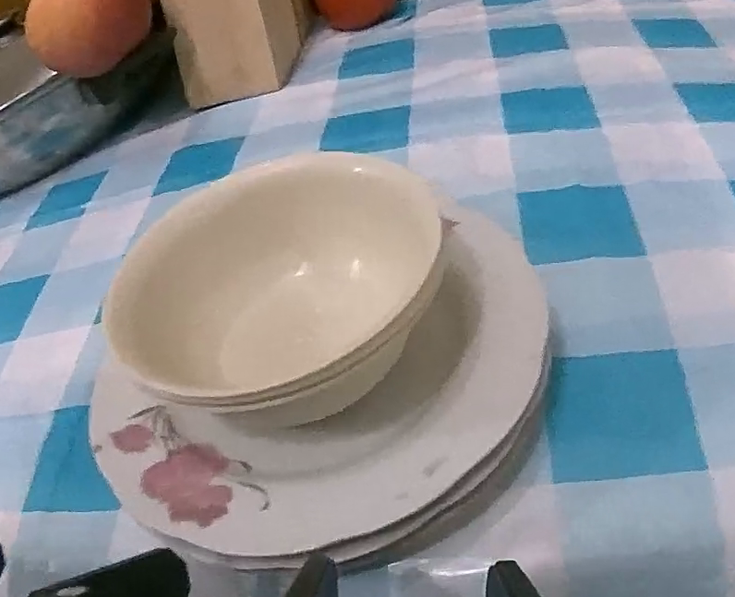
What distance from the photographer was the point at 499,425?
0.20 m

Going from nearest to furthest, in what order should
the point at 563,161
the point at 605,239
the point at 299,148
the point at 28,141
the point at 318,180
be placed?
1. the point at 318,180
2. the point at 605,239
3. the point at 563,161
4. the point at 299,148
5. the point at 28,141

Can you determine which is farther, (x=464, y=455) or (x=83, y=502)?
(x=83, y=502)

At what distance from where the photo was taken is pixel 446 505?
0.20 metres

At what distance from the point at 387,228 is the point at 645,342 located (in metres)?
0.11

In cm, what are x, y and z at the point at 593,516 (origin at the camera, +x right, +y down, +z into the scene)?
(7.4, 7.0, 20.8)

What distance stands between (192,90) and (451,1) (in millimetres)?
240

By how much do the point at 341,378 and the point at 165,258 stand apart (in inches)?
3.88

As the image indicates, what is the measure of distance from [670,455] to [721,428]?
0.02 m

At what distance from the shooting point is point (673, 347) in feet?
0.82

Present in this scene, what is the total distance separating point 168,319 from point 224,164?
21.2 centimetres

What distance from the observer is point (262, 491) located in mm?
212

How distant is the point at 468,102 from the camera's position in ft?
1.38

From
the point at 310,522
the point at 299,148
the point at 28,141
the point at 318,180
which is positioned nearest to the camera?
the point at 310,522

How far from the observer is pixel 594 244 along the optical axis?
302 mm

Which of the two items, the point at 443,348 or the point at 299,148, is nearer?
the point at 443,348

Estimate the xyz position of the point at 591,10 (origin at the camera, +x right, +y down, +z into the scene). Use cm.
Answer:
(17.5, -24.1, 50.5)

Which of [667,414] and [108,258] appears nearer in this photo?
[667,414]

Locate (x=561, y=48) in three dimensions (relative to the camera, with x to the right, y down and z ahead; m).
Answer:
(0.135, -0.184, 0.457)

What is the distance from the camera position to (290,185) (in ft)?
0.86

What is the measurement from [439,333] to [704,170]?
0.19 meters

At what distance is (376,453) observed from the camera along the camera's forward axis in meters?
0.21

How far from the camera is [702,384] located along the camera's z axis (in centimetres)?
23.4
